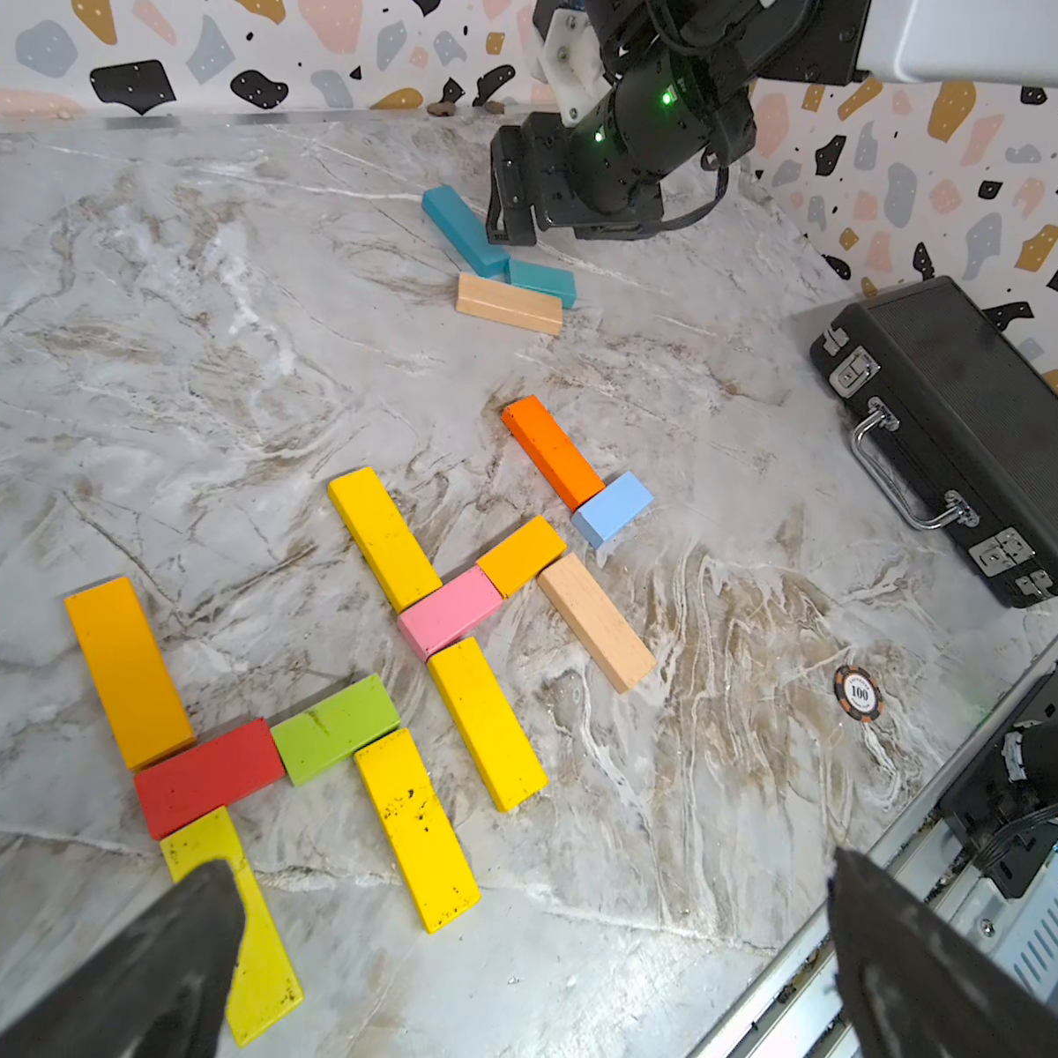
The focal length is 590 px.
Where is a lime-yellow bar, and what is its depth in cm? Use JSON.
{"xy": [264, 964], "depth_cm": 26.2}
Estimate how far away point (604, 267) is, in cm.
57.6
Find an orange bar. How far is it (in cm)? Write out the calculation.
Position in the image: (128, 667)
Edges: (96, 585), (163, 758)
Apparent size = √((163 − 96)² + (758 − 585)²) = 186 px
Physical size ≈ 9.3 cm
Distance = focal length × physical size ÷ apparent size = 590 × 9.3 ÷ 186 = 29.5 cm
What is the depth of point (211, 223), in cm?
45.0
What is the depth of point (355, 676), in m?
0.338
